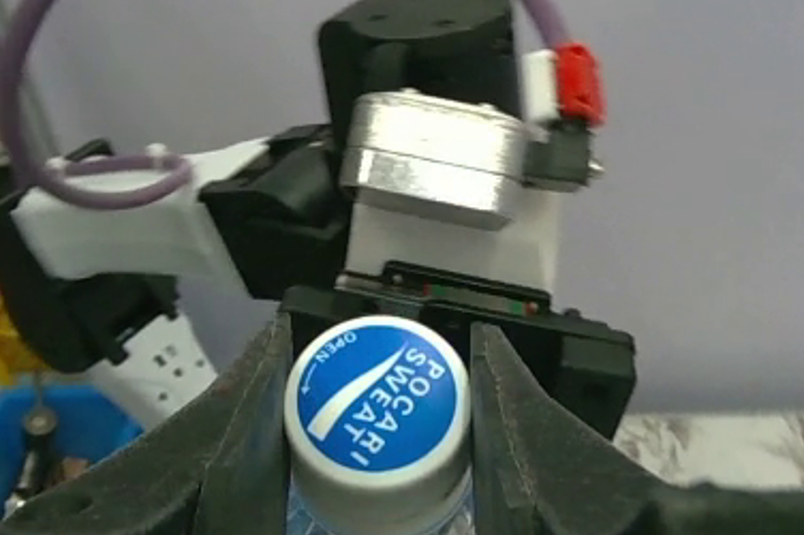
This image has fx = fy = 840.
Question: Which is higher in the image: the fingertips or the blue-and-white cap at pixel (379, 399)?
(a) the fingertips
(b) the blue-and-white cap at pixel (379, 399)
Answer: (a) the fingertips

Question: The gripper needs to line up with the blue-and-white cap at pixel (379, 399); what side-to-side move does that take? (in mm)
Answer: Left: 1 mm

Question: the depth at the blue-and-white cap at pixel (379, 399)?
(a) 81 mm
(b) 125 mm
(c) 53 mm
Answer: (b) 125 mm

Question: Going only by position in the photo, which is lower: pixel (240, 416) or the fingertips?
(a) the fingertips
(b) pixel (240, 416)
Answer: (b) pixel (240, 416)

